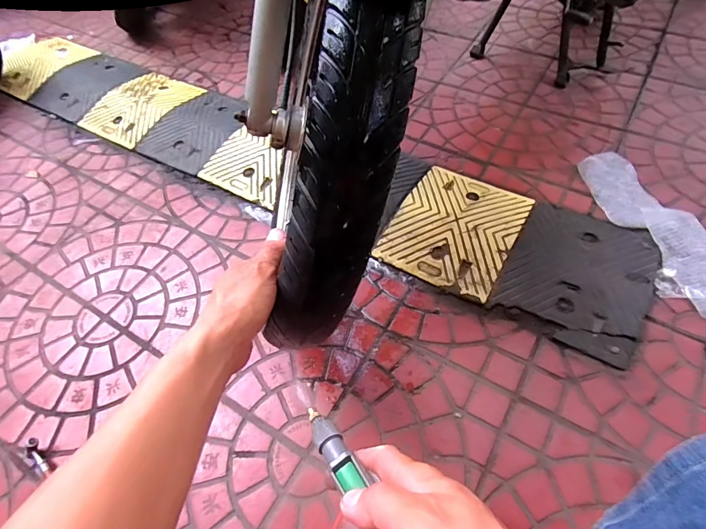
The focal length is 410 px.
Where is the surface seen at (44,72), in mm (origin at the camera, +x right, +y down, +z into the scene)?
(-992, -621, 1370)

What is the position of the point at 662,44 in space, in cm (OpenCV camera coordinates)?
(89.2, -63.2, 114.1)

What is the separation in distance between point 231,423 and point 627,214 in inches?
33.70

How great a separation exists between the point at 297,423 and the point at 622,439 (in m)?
0.511

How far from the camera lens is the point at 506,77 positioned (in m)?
1.136

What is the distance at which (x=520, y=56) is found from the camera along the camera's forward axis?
1.179 meters

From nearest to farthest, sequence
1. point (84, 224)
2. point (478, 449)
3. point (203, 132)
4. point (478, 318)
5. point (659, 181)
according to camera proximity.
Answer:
point (478, 449) → point (478, 318) → point (659, 181) → point (84, 224) → point (203, 132)

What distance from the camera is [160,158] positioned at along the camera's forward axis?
1.082 metres

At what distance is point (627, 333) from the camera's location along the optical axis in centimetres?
68.8

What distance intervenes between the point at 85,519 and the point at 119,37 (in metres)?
1.735

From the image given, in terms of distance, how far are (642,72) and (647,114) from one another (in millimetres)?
180

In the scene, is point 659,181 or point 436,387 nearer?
point 436,387

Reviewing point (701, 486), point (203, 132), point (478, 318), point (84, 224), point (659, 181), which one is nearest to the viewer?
point (701, 486)

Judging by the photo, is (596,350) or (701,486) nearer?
(701,486)

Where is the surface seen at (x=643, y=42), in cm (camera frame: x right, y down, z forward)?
(84.5, -64.3, 115.0)

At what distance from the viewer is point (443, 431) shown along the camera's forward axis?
642 mm

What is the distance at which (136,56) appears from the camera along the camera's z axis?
4.622 feet

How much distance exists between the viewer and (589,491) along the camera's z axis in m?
0.575

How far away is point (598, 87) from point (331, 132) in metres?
1.088

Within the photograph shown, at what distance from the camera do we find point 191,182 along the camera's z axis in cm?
103.7

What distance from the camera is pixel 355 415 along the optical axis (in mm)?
677

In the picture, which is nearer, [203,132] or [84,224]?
[84,224]

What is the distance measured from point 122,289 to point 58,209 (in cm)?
34.8
